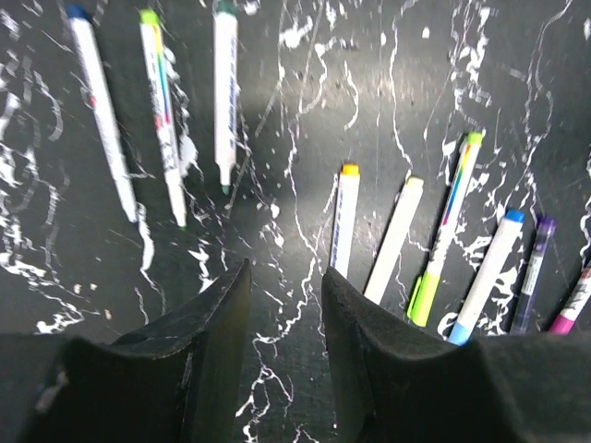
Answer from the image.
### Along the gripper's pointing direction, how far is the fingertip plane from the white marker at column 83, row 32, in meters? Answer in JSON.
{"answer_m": 0.136}

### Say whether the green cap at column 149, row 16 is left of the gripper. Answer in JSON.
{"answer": true}

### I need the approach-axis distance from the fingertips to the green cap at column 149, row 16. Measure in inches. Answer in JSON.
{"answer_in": 5.6}

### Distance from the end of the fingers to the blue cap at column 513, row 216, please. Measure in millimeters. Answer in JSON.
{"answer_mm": 189}

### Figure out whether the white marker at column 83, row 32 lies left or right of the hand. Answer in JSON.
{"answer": "left"}

